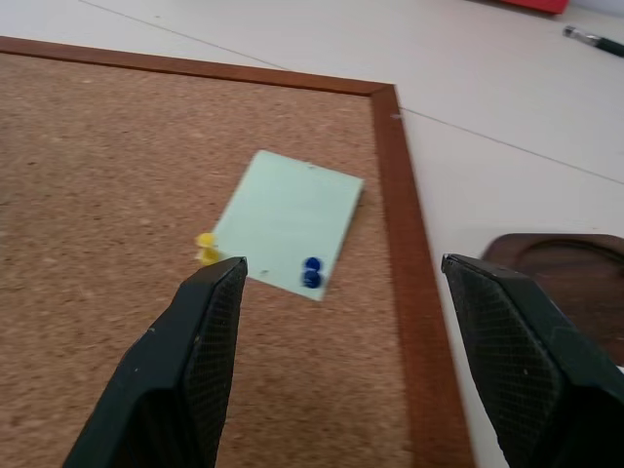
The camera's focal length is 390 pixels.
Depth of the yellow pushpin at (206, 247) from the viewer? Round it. About 14 cm from the camera.
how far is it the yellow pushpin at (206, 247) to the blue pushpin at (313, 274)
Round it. 4 cm or so.
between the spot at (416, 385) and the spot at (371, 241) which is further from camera The more distant is the spot at (371, 241).
